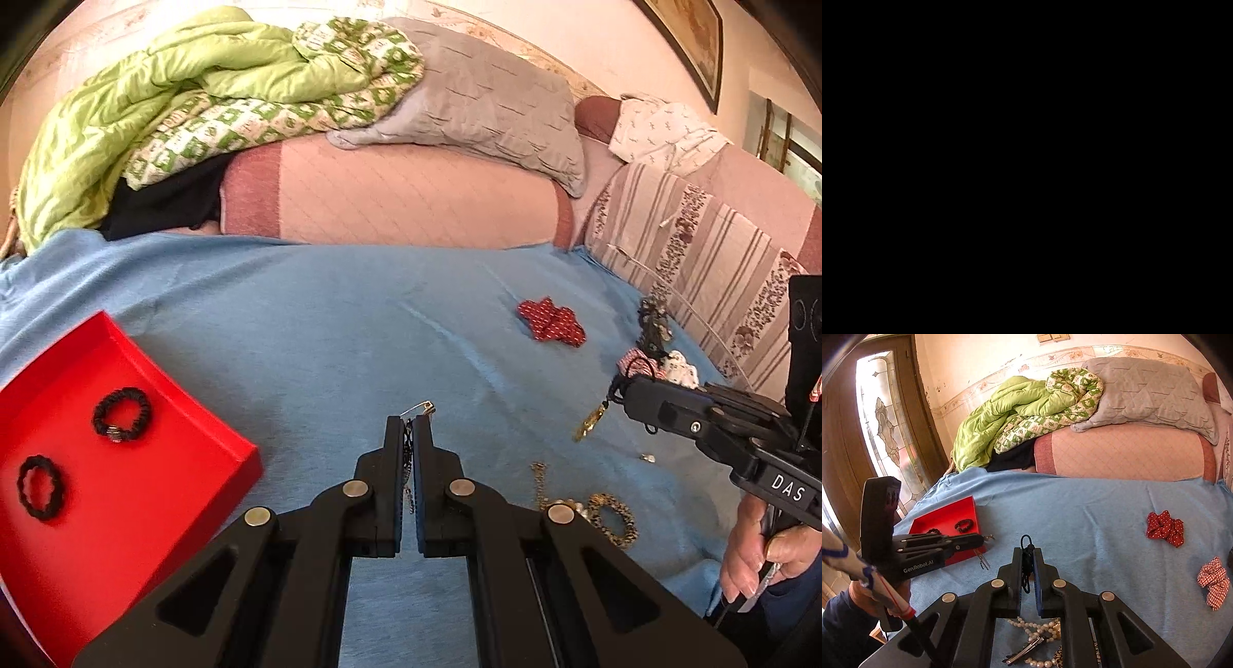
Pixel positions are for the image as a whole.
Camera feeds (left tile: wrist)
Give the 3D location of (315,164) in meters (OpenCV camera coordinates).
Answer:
(-0.150, -0.289, 0.438)

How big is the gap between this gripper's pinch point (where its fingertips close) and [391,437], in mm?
27

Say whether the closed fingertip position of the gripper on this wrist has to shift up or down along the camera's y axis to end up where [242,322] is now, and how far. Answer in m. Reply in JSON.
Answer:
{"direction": "up", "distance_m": 0.056}

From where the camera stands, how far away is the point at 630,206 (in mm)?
582

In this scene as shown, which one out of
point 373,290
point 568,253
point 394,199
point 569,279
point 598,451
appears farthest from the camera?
point 568,253

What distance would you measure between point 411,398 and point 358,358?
0.207ft

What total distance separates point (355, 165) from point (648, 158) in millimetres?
728

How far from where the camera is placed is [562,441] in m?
0.261

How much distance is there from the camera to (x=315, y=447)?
212 millimetres

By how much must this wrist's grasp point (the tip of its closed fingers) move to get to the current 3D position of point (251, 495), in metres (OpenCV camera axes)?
(-0.102, 0.064, 0.039)

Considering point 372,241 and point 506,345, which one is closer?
point 506,345

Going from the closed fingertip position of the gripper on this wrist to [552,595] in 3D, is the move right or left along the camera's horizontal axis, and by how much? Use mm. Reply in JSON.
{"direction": "right", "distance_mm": 33}

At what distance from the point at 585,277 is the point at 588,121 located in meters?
0.601

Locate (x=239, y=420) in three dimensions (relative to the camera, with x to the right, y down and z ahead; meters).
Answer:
(-0.128, 0.058, 0.209)

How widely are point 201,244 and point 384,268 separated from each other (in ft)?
0.906

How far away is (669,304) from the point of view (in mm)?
547

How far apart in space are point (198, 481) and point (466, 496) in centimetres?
18.4

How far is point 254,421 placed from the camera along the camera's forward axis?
21.3 cm

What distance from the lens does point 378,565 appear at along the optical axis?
0.154 m

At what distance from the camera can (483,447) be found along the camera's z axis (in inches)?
9.57

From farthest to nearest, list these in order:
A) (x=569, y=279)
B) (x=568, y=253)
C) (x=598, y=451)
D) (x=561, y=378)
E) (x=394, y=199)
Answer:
(x=568, y=253)
(x=569, y=279)
(x=394, y=199)
(x=561, y=378)
(x=598, y=451)

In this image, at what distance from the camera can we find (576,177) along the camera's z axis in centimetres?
66.4

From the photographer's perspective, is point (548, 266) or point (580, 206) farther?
point (580, 206)

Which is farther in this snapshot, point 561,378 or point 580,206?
point 580,206

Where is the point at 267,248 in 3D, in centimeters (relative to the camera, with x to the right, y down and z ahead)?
(-21.0, -14.2, 42.4)

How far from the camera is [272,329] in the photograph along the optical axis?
0.966 ft

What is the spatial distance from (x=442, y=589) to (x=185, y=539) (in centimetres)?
15.0
